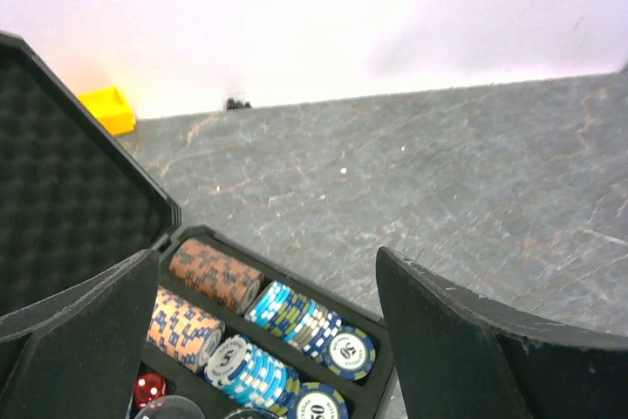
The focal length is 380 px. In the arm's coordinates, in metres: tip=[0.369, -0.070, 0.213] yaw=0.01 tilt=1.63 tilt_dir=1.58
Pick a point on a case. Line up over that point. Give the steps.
Case: pixel (37, 205)
Spot straight below the gripper: (263, 379)
Offset right in the picture ≈ -0.181 m
Offset up in the picture ≈ 0.119 m
Picture right, in the arm's axes = (cos(yaw), sin(yaw)) = (cos(0.01), sin(0.01)) = (1.000, 0.010)
Picture up, in the arm's axes = (-sin(yaw), cos(yaw)) = (-0.010, 1.000)
Move = offset right × picture right + offset up × picture up = -0.181 × (1.000, 0.010) + 0.119 × (-0.010, 1.000) = (-0.182, 0.117) m
Target = tip + move = (0.369, -0.070) + (-0.182, 0.117) = (0.187, 0.047) m
Length of the move = √((-0.182)² + 0.117²) = 0.216 m
Lined up before moving (within 0.02 m)? 0.216 ≥ 0.02, so no
